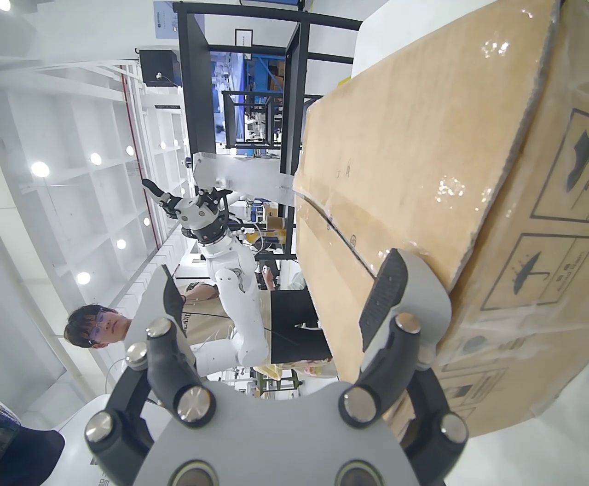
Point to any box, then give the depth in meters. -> (x=413, y=160), 0.101 m
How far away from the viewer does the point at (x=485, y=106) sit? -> Looks like 0.067 m.
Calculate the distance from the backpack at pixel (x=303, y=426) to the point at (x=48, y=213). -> I can't see the backpack here.
